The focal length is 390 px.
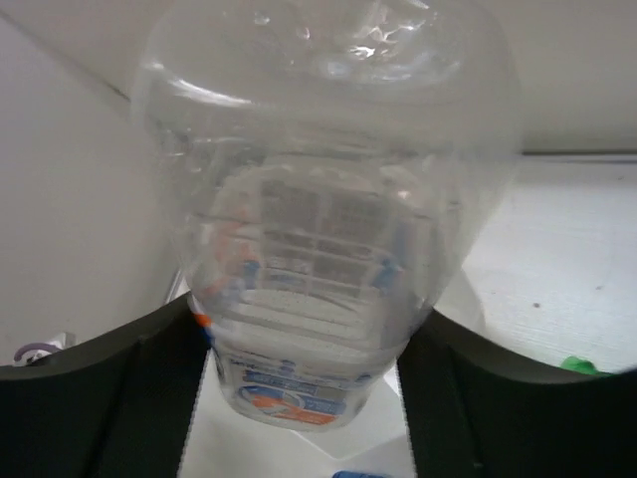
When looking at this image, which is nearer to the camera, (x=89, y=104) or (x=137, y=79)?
(x=137, y=79)

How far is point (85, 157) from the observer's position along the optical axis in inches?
30.35

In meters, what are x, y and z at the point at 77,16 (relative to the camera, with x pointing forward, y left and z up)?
(0.626, 0.393, 0.371)

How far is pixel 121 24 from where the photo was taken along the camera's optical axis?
610mm

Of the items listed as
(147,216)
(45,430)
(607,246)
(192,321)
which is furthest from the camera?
(147,216)

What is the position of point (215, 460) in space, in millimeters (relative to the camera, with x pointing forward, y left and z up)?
(680, 182, -379)

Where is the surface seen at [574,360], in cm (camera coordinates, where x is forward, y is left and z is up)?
(46.3, -30.8, -13.9)

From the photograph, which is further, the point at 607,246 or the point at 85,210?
the point at 85,210

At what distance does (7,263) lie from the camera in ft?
2.282

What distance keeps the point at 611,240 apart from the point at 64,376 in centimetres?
60.2

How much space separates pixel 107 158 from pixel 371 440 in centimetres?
73.7

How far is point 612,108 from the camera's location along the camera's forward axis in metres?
0.469

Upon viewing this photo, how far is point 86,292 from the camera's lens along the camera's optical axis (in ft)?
2.670

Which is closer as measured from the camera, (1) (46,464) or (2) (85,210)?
(1) (46,464)

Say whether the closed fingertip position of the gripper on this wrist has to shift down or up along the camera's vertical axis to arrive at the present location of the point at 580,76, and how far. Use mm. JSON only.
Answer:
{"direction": "up", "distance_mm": 209}

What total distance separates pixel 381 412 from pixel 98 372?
55.7cm

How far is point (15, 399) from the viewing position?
2.01 inches

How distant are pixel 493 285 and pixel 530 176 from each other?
17.5 centimetres

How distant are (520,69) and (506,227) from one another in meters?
0.217

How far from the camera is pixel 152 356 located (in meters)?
0.092

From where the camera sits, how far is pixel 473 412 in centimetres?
6.5

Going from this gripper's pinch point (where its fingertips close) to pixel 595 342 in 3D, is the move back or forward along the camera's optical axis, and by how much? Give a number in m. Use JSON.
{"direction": "forward", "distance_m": 0.316}

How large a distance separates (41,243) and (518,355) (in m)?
0.866

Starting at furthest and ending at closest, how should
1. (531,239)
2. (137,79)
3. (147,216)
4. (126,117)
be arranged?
(147,216) > (126,117) > (137,79) > (531,239)

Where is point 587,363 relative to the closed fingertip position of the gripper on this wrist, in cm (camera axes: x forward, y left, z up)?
(30.5, -32.3, -12.4)

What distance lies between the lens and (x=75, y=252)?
0.785m

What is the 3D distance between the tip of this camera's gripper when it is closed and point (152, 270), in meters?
0.879
